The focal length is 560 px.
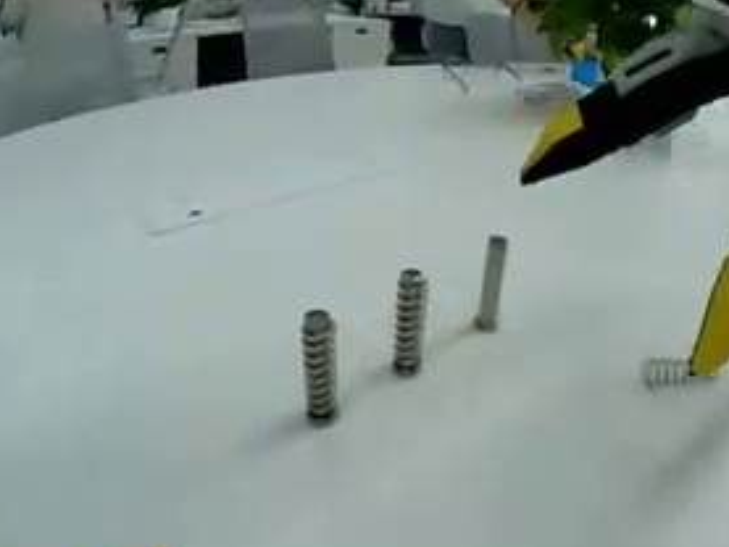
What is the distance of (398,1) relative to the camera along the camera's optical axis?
205.18 inches

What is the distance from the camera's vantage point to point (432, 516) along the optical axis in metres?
0.213

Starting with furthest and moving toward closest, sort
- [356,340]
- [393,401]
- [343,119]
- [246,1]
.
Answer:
[246,1] > [343,119] > [356,340] > [393,401]

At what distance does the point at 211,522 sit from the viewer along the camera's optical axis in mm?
212

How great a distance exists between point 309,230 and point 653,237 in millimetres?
308

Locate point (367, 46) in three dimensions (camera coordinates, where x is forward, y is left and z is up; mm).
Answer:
(3160, 42, 1354)

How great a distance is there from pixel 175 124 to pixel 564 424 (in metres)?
0.716

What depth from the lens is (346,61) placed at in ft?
10.205

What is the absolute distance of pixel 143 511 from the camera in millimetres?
215

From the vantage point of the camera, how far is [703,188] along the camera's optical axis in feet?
1.990

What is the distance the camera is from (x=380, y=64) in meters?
3.240

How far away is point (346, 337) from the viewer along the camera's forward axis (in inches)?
12.79

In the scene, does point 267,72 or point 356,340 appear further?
point 267,72

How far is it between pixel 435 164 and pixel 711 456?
17.78 inches

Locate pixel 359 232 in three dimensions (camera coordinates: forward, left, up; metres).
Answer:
(0.451, 0.005, 0.033)

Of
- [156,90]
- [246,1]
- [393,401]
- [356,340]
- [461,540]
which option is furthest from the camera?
[246,1]

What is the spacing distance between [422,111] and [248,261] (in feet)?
1.741

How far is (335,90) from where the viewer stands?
3.216ft

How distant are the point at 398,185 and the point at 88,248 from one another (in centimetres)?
30.1

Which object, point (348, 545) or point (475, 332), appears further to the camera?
point (475, 332)

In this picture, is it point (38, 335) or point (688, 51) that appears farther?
point (38, 335)

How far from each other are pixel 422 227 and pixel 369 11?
4.475m

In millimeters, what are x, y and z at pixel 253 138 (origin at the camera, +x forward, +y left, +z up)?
(700, 148, 173)
